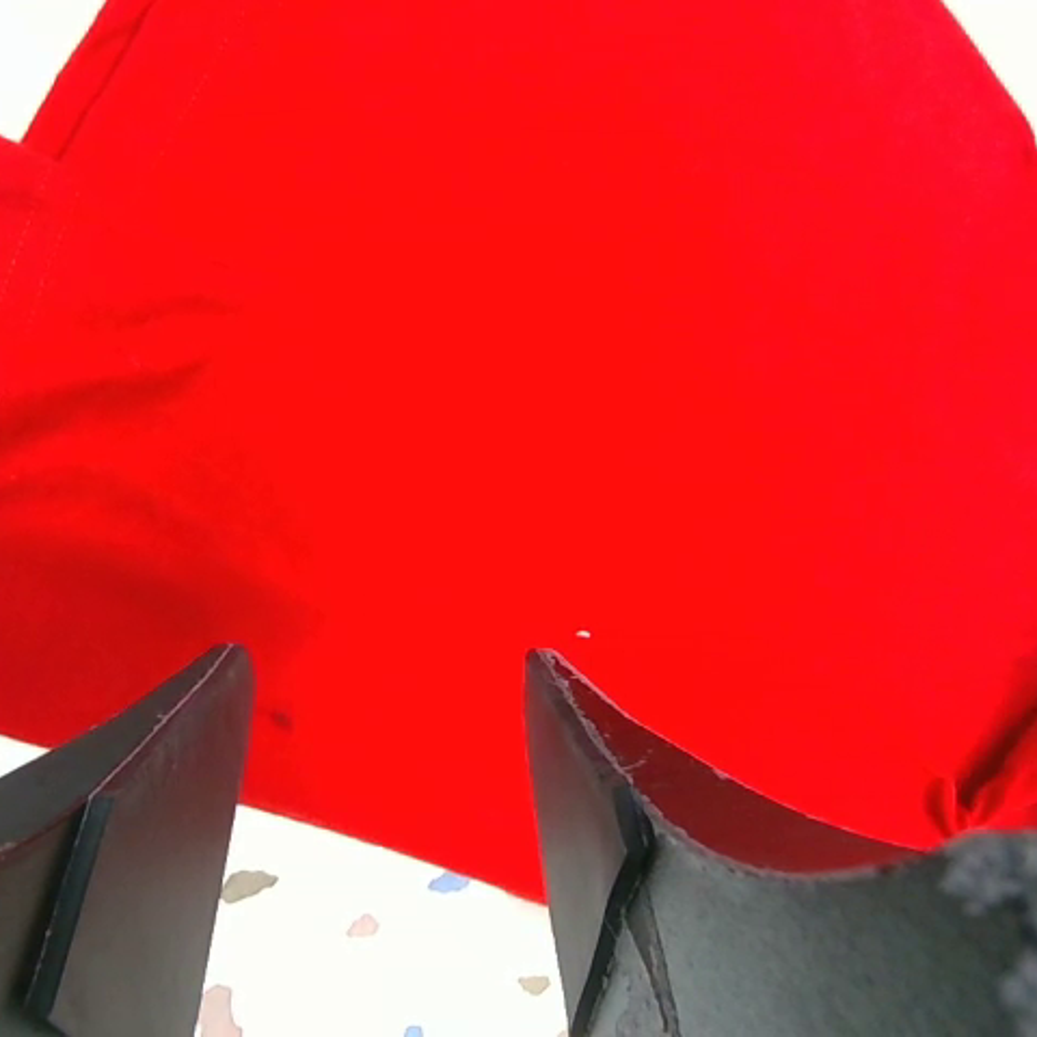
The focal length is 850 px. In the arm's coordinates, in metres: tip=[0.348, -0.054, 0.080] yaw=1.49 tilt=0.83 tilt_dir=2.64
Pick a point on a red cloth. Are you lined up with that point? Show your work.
Red cloth: pixel (400, 344)
Going straight down, the gripper lands at: (281, 598)
Gap right in the image ≈ 0.032 m
Gap up in the image ≈ 0.064 m
Image right, in the arm's axes = (cos(yaw), sin(yaw)) = (cos(1.49), sin(1.49)) = (0.081, 0.997)
Image up, in the arm's axes = (-sin(yaw), cos(yaw)) = (-0.997, 0.081)
Move = gap right × image right + gap up × image up = 0.032 × (0.081, 0.997) + 0.064 × (-0.997, 0.081) = (-0.061, 0.037) m
Goal = tip + move = (0.348, -0.054) + (-0.061, 0.037) = (0.287, -0.017) m
Length of the move = √((-0.061)² + 0.037²) = 0.071 m
Lined up (within 0.02 m)? 0.071 ≥ 0.02, so no
